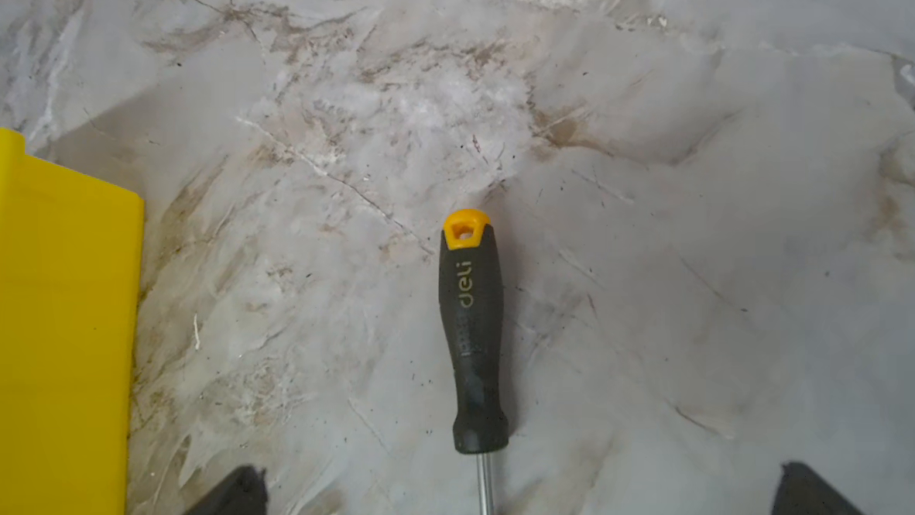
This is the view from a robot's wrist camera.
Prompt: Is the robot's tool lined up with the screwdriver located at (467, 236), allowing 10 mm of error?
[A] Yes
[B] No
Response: B

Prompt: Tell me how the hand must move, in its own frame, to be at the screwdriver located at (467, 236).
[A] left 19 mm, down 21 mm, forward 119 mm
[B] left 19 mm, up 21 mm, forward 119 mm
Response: A

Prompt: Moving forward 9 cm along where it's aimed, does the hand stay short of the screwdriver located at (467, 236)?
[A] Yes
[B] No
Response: A

